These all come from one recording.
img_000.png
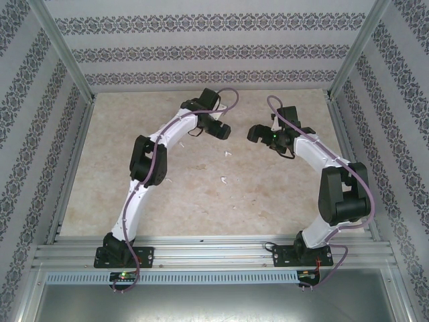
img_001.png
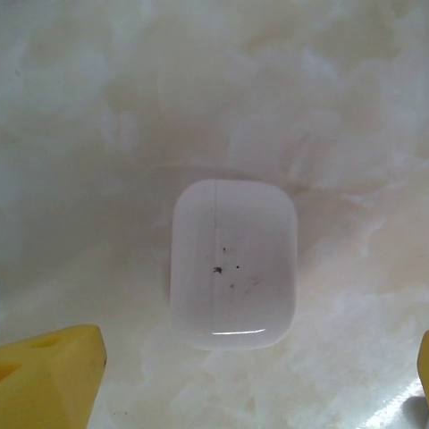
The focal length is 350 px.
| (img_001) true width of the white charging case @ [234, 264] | 43 mm |
